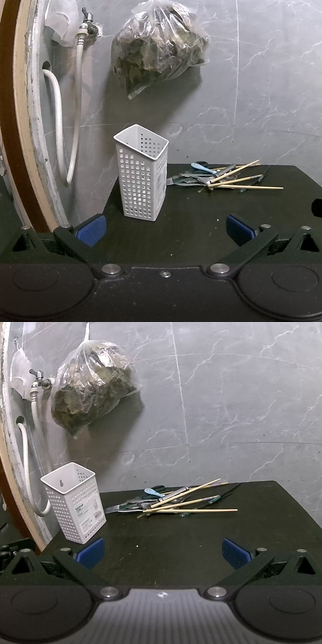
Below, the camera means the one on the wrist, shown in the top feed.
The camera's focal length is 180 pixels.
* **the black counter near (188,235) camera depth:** 32.7cm
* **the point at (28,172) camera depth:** 48.9cm
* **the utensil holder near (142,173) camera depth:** 32.3cm
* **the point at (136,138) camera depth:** 41.7cm
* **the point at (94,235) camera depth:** 11.5cm
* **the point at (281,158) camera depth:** 62.8cm
